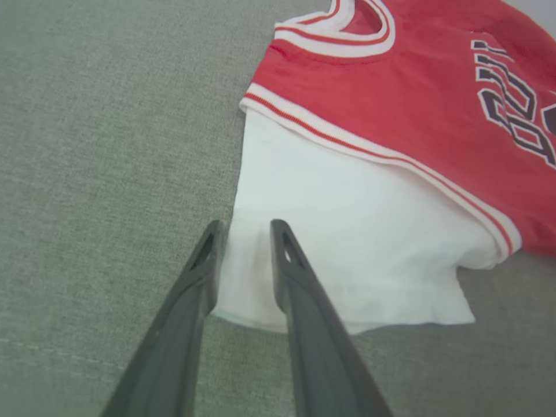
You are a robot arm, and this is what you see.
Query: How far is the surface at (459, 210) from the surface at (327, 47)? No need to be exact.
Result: 0.14 m
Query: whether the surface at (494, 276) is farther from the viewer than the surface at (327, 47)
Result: No
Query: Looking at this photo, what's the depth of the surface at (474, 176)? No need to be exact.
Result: 0.17 m
